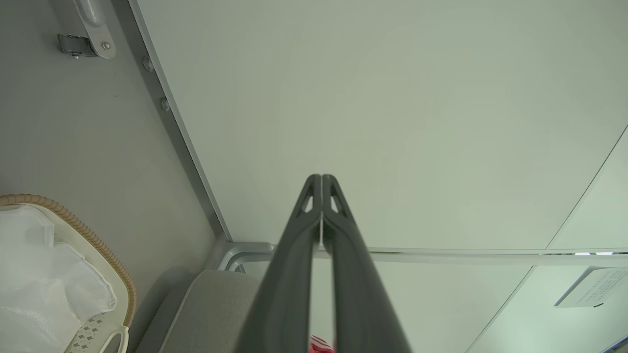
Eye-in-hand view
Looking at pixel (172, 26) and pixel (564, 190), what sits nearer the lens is pixel (172, 26).
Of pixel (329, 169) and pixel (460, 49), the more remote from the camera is pixel (329, 169).
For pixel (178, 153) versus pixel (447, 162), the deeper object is pixel (178, 153).
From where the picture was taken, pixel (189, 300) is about 23.1 inches away.
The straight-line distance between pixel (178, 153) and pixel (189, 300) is 17.0 inches.
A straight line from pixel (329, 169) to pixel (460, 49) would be 16.4 inches long.
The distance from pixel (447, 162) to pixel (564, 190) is 14.1 inches.
